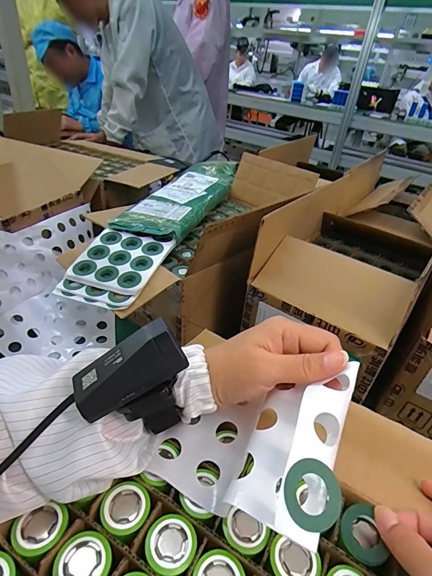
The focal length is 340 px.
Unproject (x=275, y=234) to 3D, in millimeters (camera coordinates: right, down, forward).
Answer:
(81, -73, 462)

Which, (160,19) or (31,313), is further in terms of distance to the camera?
(160,19)

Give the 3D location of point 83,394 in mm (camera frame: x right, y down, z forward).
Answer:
(-80, 64, 203)

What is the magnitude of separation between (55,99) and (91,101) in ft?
1.888

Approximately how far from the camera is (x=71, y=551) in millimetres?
208

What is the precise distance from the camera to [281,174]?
0.663m

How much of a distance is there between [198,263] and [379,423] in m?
0.275

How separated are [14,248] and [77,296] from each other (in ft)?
0.667

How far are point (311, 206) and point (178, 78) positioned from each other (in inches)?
45.81

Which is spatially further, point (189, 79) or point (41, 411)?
point (189, 79)

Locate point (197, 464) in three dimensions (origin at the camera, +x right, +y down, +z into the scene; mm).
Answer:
(-14, 134, 256)

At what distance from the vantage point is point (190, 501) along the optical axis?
0.238m

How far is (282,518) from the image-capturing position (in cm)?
16.1

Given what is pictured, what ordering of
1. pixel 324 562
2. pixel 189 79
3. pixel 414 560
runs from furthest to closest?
pixel 189 79
pixel 324 562
pixel 414 560

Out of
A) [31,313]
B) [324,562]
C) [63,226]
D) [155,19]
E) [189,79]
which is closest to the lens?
[324,562]

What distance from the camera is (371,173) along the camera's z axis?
747 mm

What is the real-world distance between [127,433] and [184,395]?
0.046 m

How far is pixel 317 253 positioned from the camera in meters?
0.444

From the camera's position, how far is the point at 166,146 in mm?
1539

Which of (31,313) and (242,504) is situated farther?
(31,313)

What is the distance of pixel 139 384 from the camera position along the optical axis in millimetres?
207

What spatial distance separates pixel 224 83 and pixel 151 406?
1.970m

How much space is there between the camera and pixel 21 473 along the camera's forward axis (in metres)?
0.205
